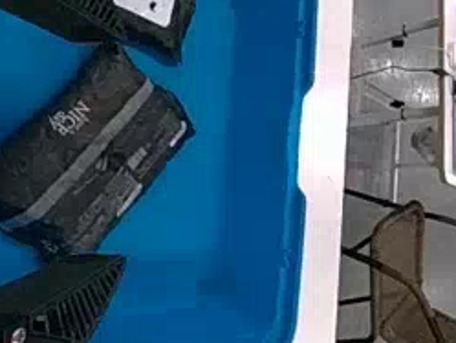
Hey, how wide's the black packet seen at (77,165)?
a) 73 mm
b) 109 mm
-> a
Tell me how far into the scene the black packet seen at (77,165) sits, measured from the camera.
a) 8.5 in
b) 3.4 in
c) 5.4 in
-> a
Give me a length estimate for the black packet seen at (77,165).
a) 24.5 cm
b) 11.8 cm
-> b
